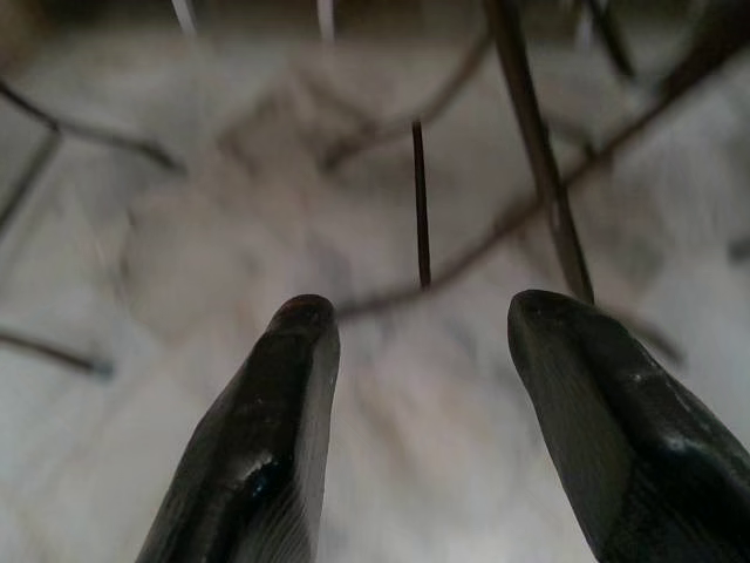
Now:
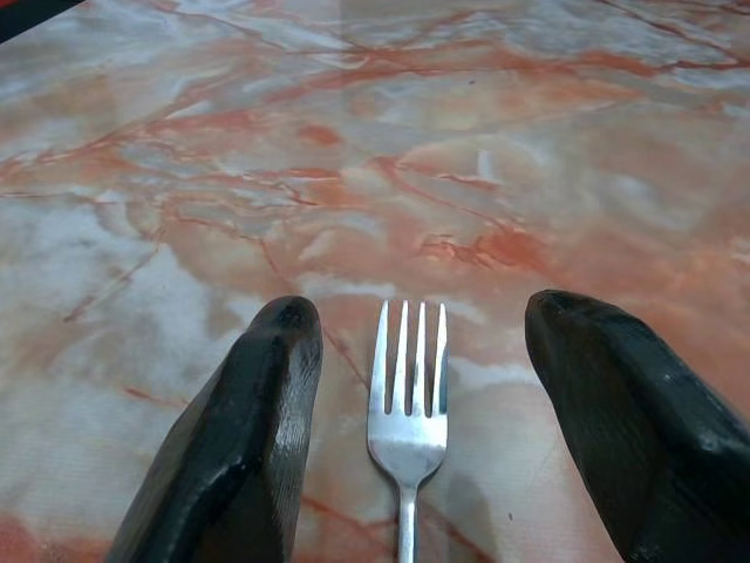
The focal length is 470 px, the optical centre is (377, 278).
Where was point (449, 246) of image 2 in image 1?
out of view
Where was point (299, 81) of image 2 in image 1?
out of view
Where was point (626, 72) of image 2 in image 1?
out of view
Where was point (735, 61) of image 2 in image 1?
out of view
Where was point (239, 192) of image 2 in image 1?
out of view
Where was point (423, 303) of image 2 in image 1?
out of view
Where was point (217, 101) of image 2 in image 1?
out of view
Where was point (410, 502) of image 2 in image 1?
out of view
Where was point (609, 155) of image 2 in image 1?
out of view
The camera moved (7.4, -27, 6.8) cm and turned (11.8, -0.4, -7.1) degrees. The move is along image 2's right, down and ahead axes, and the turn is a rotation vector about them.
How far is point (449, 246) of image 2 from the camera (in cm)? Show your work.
Same point in image 1: out of view, so can't triangulate
Depth by eye ≈ 20.2 cm
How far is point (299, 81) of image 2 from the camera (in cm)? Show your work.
Same point in image 1: out of view, so can't triangulate
Depth by eye ≈ 32.0 cm
